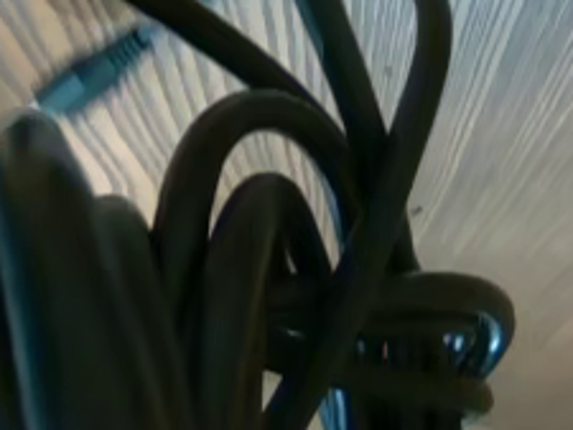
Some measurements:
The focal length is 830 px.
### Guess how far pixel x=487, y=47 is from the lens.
approximately 23.7 centimetres

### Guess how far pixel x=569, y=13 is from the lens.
approximately 21.7 centimetres

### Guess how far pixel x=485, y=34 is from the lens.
approximately 23.2 centimetres

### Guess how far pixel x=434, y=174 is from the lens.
approximately 32.6 centimetres

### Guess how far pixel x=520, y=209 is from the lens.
approximately 33.9 centimetres

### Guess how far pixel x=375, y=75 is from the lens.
approximately 26.3 centimetres

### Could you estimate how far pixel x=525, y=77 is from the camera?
approximately 24.9 centimetres

